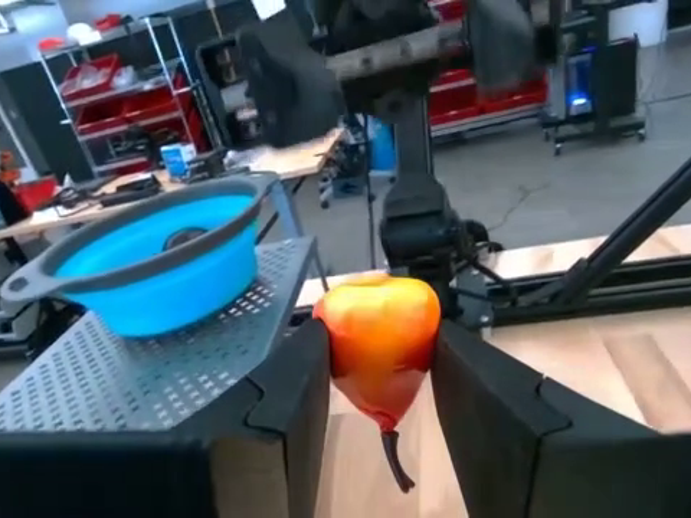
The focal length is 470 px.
What's the camera's distance to the small orange fruit at <376, 335>? Around 10 centimeters.
Distance from camera: which is greater, the surface at <622, 288> or the surface at <546, 102>? the surface at <546, 102>
How far away does the surface at <688, 131> sit from the point where this was shot? Around 322 centimeters.
Hey, which is nearer the camera, the surface at <39, 455> or the surface at <324, 482>? Should be the surface at <39, 455>.
Which one is less deep in the scene, the surface at <161, 76> or the surface at <362, 199>? The surface at <362, 199> is in front.
